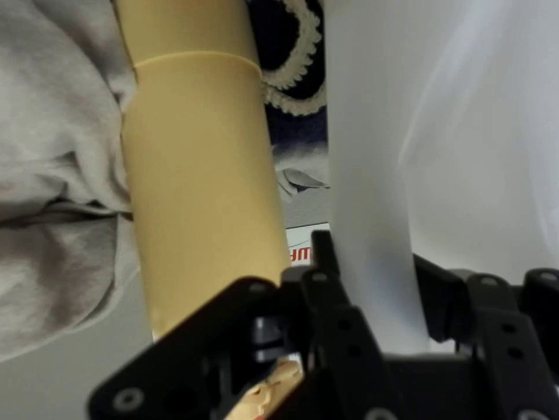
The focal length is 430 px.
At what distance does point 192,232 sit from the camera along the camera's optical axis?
0.22m

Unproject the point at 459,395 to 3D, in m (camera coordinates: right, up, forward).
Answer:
(0.036, -0.037, 0.086)

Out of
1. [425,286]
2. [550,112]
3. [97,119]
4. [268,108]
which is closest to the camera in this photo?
[425,286]

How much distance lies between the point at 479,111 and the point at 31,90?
202mm

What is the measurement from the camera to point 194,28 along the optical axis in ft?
0.75

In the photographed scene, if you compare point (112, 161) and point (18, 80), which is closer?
point (18, 80)

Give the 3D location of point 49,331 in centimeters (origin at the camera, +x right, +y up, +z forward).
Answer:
(-13.7, -7.3, 25.3)

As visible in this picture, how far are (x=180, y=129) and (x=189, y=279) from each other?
0.257ft

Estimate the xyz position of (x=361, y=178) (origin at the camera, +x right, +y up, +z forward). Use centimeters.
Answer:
(3.0, 1.1, 15.5)

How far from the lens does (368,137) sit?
157 mm

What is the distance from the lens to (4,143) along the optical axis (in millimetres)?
207

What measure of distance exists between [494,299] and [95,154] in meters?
0.20

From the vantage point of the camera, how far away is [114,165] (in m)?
0.25

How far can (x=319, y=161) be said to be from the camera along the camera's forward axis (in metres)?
0.42

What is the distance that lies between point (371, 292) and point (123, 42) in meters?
0.18

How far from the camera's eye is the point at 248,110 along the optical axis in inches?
9.54

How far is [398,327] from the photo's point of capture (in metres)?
0.14

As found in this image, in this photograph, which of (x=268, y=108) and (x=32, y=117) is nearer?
(x=32, y=117)

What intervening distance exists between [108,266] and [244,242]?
118 mm

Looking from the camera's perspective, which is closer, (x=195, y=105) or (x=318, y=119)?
(x=195, y=105)

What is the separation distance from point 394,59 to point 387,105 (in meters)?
0.02

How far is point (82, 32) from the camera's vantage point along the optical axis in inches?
8.28

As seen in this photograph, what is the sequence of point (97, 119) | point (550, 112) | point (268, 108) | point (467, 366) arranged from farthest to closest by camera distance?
point (268, 108)
point (97, 119)
point (550, 112)
point (467, 366)
